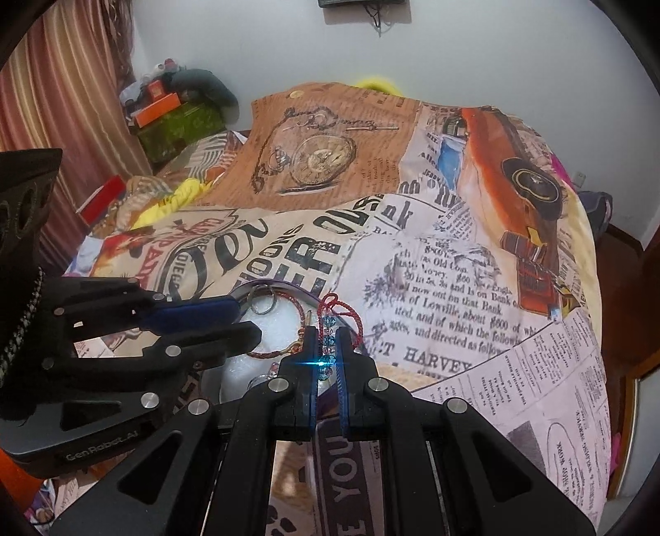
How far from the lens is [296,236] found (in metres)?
0.228

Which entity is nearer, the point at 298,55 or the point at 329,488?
the point at 329,488

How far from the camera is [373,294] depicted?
0.187m

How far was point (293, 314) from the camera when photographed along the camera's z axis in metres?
0.168

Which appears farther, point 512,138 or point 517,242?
point 512,138

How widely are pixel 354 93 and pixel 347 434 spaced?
2.256 feet

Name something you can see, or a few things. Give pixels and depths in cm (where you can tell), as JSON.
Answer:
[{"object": "printed bedspread", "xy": [454, 268], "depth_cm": 18.8}, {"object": "tray", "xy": [231, 371], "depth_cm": 14.5}, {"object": "curtain", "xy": [62, 103]}]

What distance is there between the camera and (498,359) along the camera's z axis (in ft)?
0.452

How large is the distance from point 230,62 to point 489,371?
5.804 ft

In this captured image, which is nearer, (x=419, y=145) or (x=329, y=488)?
(x=329, y=488)

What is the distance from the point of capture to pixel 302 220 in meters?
0.259

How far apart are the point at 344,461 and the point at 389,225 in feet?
0.714

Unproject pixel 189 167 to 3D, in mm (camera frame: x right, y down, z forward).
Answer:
(-534, -429, 874)

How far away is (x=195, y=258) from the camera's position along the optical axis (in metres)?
0.256

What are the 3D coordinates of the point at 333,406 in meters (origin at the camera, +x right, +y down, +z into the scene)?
(0.007, 0.080, 0.137)

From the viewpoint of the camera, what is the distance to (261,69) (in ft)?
3.565

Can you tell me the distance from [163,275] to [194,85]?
1.470 meters

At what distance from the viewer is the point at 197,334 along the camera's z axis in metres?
0.104
